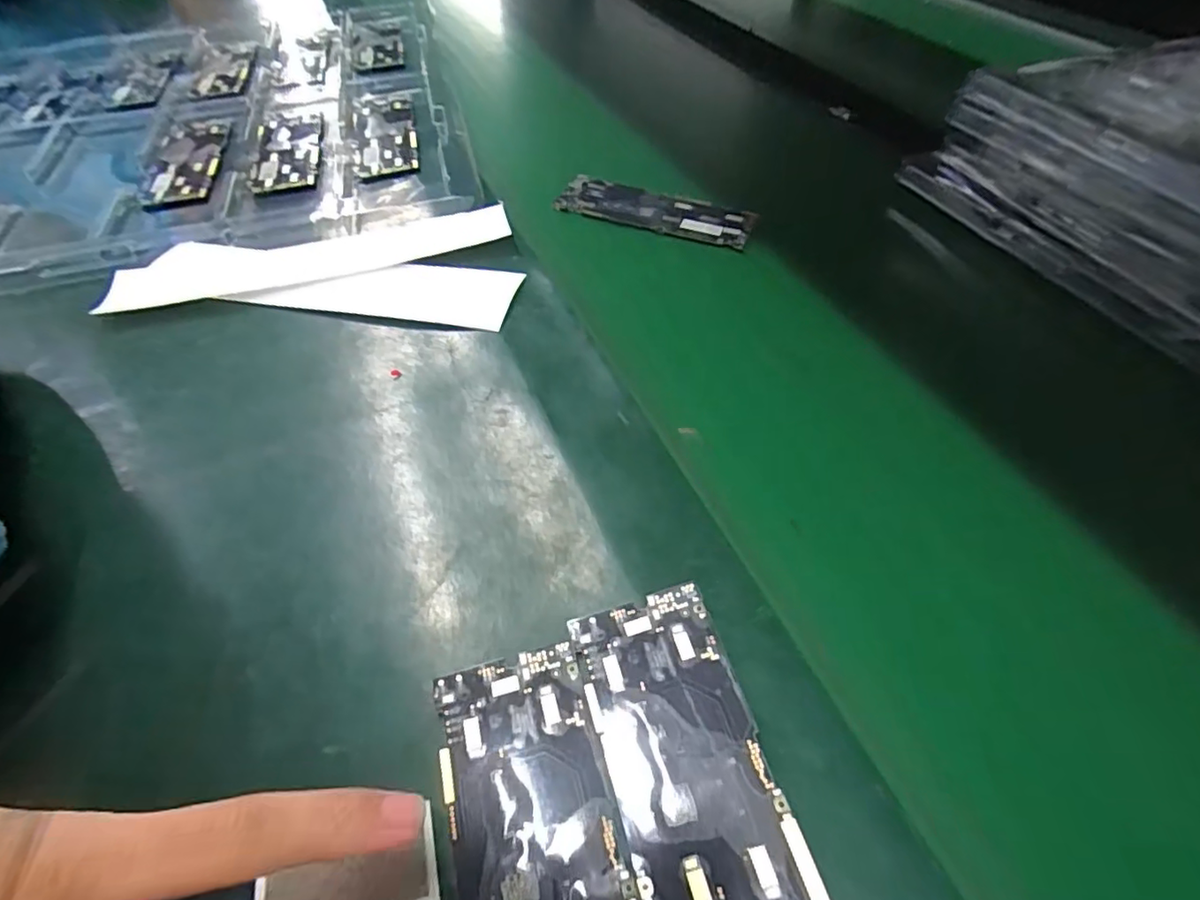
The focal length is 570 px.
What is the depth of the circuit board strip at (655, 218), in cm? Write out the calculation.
Opposite edges: (561, 191), (751, 232)
Real span ≈ 12.3 cm
Apparent span = √((751 − 561)² + (232 − 191)²) = 194 px
Depth = focal length × real span / apparent span = 570 × 12.3 / 194 = 36.1 cm
